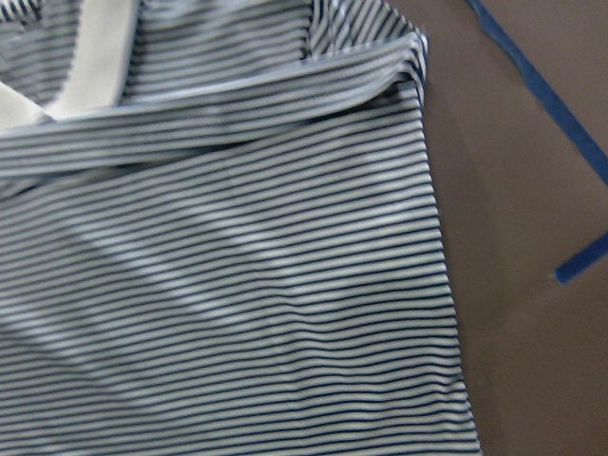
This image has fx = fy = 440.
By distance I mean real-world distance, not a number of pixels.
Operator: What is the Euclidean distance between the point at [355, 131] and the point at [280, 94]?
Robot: 5.3 cm.
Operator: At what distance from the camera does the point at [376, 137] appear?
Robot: 27.2 cm.
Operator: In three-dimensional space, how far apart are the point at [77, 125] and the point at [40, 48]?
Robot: 6.6 cm.
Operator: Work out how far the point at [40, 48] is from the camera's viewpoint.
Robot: 30.4 cm.
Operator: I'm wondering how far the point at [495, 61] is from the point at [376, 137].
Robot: 8.2 cm.
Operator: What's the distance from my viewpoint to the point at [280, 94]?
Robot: 27.8 cm.
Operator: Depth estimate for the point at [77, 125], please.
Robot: 29.3 cm.
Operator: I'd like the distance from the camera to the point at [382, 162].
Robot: 27.3 cm.
